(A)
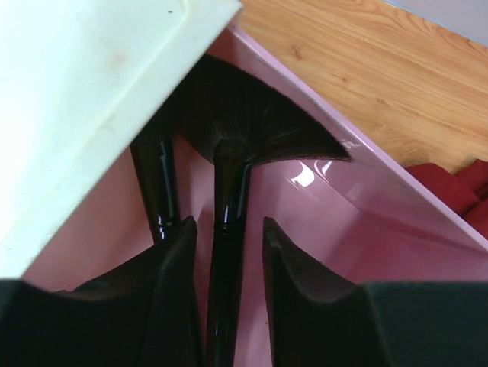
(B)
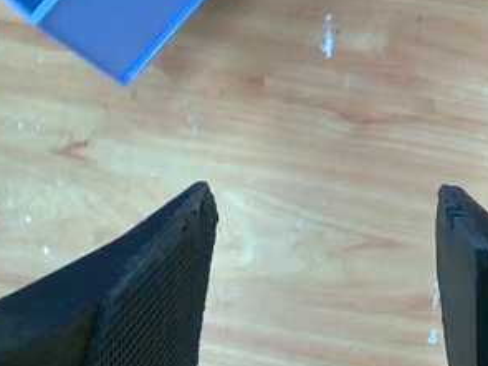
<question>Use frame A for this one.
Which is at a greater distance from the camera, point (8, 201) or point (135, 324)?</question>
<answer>My answer is point (8, 201).</answer>
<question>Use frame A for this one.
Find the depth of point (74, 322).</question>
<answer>Depth: 4.5 cm.</answer>
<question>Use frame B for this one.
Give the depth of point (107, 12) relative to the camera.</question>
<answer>It's roughly 27.9 cm from the lens.</answer>
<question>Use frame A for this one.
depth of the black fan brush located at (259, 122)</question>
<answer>Roughly 12.9 cm.</answer>
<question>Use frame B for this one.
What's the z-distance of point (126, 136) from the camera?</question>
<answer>It's about 41.3 cm away.</answer>
